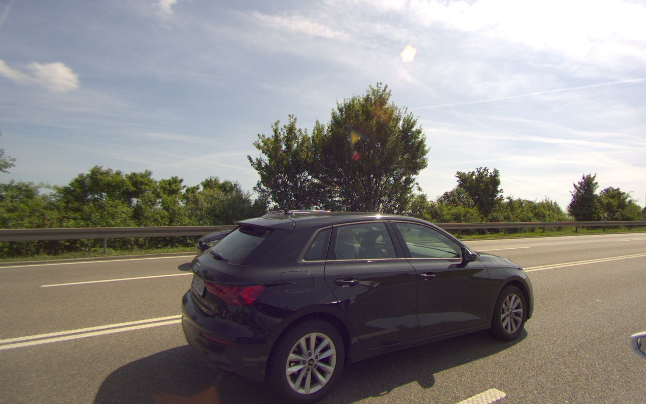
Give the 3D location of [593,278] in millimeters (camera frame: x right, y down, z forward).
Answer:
(5802, 1535, 7182)

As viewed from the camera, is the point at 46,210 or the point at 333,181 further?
the point at 333,181

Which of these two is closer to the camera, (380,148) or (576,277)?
(576,277)

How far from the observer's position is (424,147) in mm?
20240

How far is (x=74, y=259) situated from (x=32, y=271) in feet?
5.71

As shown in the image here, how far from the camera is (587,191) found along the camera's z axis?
30614mm

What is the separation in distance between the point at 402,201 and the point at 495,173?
9.45 metres

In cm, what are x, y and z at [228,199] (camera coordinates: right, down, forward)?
(-416, -22, 1424)

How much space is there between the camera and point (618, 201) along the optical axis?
3270 centimetres

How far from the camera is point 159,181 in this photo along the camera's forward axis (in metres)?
14.3

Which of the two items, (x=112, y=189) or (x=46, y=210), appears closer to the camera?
(x=46, y=210)

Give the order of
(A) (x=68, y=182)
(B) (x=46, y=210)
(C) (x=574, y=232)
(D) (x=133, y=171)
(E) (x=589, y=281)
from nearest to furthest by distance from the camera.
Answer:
(E) (x=589, y=281) < (B) (x=46, y=210) < (A) (x=68, y=182) < (D) (x=133, y=171) < (C) (x=574, y=232)

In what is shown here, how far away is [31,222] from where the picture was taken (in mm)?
11091

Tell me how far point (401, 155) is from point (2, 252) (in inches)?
673

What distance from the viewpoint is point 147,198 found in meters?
13.4

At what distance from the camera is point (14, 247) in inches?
412

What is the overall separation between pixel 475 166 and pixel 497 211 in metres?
3.60

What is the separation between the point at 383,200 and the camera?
1874 cm

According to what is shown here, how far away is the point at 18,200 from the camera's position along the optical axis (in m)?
11.6

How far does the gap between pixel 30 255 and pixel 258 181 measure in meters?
8.81

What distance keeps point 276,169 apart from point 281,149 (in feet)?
4.72

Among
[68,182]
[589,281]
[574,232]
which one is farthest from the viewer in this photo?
[574,232]

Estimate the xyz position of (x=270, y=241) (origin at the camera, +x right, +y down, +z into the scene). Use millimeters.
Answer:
(-396, 257, 2366)
